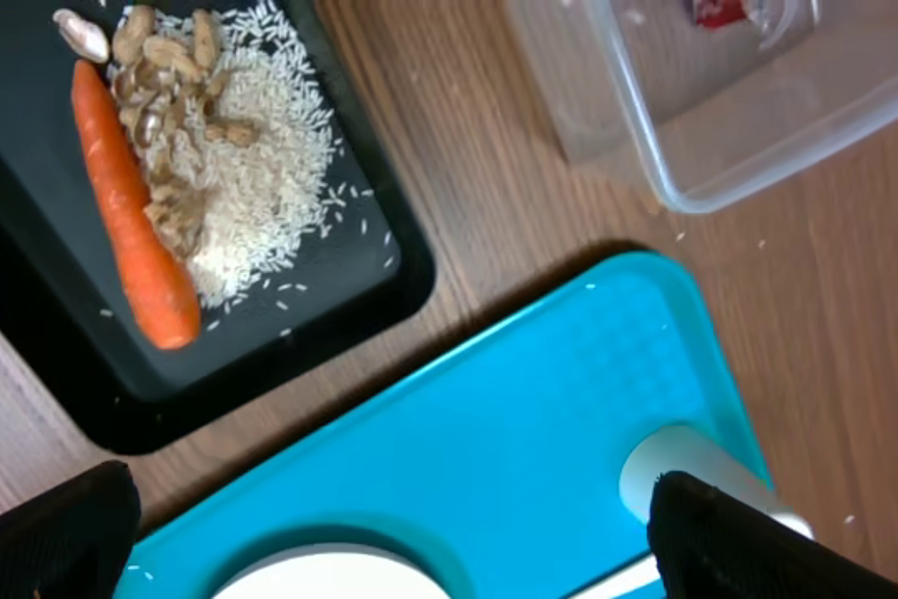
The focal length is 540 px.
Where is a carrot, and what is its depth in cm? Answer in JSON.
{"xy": [128, 210], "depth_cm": 24.3}
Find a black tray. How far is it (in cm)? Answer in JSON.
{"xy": [12, 198], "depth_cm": 25.5}
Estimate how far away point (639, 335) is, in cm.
33.9
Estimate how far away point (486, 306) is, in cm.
31.7
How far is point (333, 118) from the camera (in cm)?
26.9
